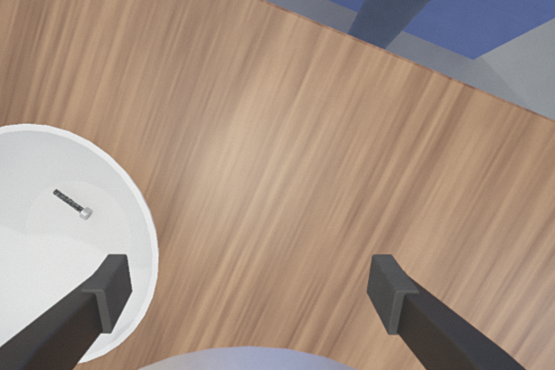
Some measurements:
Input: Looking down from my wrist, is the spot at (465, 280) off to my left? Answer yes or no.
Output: No.
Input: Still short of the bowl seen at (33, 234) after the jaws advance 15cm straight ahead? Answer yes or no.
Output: No.
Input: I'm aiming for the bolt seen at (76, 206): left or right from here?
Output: left
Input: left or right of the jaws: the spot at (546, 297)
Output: right
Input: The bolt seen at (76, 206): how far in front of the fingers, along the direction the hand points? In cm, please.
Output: 5.7
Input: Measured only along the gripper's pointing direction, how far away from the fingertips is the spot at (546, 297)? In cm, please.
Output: 3.0
